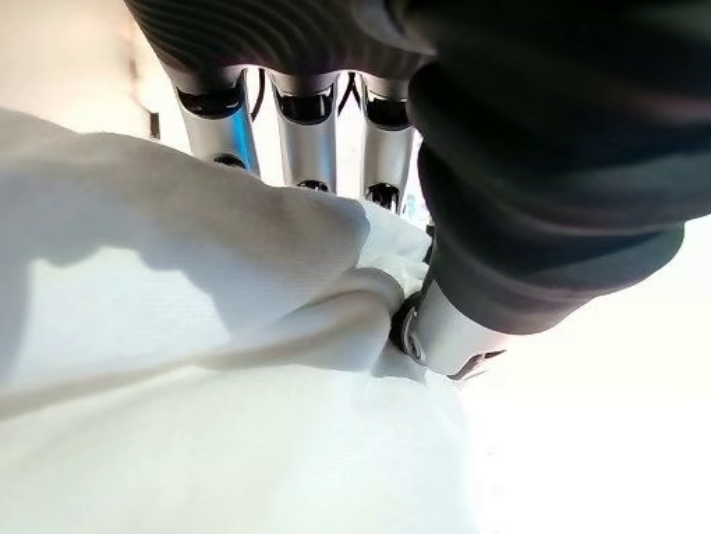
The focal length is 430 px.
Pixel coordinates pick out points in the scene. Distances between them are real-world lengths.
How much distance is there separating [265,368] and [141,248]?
3.3cm

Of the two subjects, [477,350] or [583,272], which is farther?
[477,350]

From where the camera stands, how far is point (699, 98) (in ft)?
0.124

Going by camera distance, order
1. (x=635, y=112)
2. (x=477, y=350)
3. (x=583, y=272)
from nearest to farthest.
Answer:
(x=635, y=112) < (x=583, y=272) < (x=477, y=350)

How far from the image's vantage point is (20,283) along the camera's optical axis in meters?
0.077

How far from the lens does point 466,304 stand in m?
0.077

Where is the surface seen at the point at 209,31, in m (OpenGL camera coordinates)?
(-0.024, 0.039, -0.075)

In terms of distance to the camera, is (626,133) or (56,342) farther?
(56,342)

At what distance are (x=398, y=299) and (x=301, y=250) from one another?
0.031 metres

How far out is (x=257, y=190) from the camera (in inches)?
3.52

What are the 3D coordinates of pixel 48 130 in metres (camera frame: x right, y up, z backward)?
(-0.059, 0.026, -0.085)

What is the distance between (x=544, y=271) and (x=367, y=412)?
0.159 feet

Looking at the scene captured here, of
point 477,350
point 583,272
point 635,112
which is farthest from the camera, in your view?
point 477,350

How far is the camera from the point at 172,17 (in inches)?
2.91

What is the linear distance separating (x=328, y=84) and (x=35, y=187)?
0.064 m

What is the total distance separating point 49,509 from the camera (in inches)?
3.61

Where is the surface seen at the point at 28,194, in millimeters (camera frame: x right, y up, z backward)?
(-58, 13, -76)

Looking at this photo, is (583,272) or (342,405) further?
(342,405)

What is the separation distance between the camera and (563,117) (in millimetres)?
48

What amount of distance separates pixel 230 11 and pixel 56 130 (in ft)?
0.147

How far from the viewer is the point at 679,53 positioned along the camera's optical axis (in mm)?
37

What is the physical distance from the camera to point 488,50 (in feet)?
0.166

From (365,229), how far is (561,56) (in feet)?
0.176
